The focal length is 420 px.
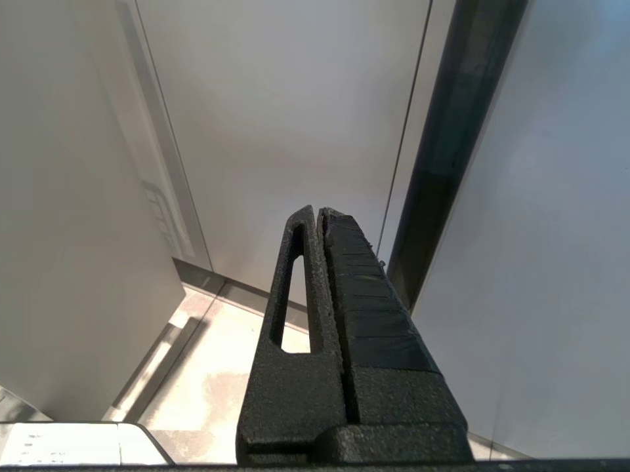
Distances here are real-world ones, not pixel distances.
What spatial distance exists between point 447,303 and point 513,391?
236 mm

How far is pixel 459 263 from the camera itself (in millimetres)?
502

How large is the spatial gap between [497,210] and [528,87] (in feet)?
0.433

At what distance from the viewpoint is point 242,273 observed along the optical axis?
0.850m

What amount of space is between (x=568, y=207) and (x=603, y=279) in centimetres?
10.6

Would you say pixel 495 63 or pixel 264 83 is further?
pixel 264 83

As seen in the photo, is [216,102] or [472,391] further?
[472,391]

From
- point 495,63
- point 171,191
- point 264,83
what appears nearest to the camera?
point 495,63

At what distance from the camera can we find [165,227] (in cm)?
81.0

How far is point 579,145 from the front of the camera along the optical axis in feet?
1.146

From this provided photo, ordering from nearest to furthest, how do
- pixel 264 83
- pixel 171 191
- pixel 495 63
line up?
pixel 495 63
pixel 264 83
pixel 171 191

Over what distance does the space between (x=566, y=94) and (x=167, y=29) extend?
40.4 centimetres

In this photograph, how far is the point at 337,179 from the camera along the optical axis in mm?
566

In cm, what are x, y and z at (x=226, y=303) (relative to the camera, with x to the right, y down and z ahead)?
(-19.9, 15.0, 93.3)

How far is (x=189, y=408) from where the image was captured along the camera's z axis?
31.89 inches

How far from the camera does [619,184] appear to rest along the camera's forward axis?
36.3cm

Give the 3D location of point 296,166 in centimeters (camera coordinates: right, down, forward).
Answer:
(-2.6, -9.4, 57.0)

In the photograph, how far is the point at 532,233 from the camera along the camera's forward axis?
0.432 meters

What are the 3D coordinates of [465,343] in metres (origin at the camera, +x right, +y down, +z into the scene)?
(0.216, 0.155, 0.624)

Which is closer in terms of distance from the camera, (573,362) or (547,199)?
(547,199)

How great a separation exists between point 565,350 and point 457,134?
334 mm

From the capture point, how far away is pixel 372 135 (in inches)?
19.58

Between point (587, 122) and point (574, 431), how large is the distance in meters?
0.587
